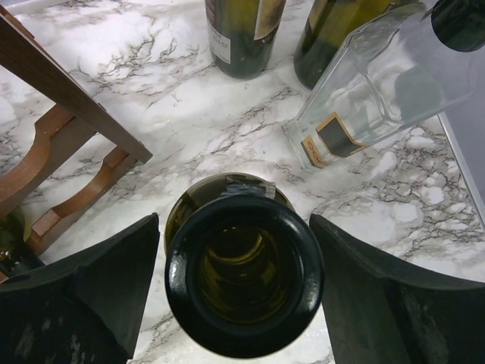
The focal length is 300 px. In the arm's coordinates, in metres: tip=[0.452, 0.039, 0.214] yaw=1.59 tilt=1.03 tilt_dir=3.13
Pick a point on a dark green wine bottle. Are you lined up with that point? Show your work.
Dark green wine bottle: at (19, 259)
Going straight down, the gripper lands at: (232, 229)
Error right in the picture ~ -0.206 m
Error up in the picture ~ -0.028 m
Picture right, in the arm's axes = (cos(yaw), sin(yaw)) = (cos(1.59), sin(1.59)) = (-0.019, 1.000)
Picture up, in the arm's axes = (-sin(yaw), cos(yaw)) = (-1.000, -0.019)
Move = error right * picture right + error up * picture up = -0.206 * (-0.019, 1.000) + (-0.028) * (-1.000, -0.019) = (0.032, -0.205) m
Goal = tip + move = (0.452, 0.039) + (0.032, -0.205) = (0.484, -0.166) m
Length of the move = sqrt(0.032**2 + (-0.205)**2) = 0.207 m
Lined up (within 0.02 m)? 0.207 >= 0.02, so no
